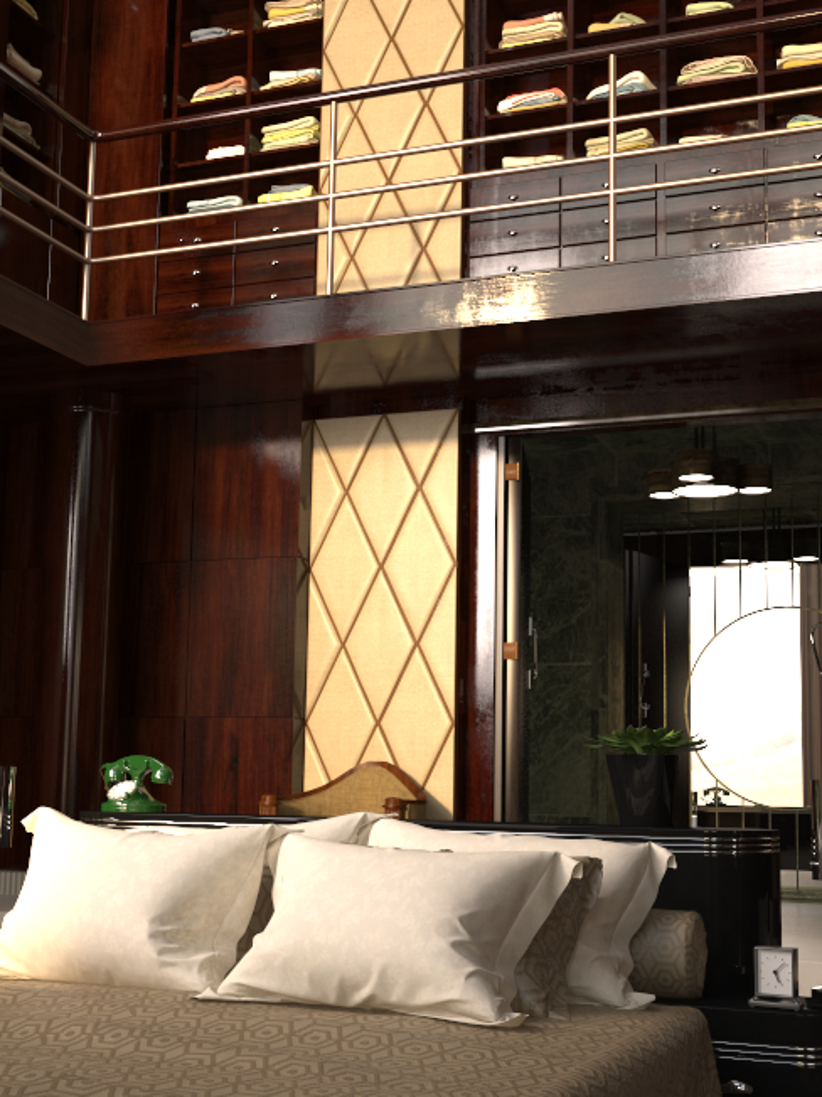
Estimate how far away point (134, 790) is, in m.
3.43
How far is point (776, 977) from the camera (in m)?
2.57
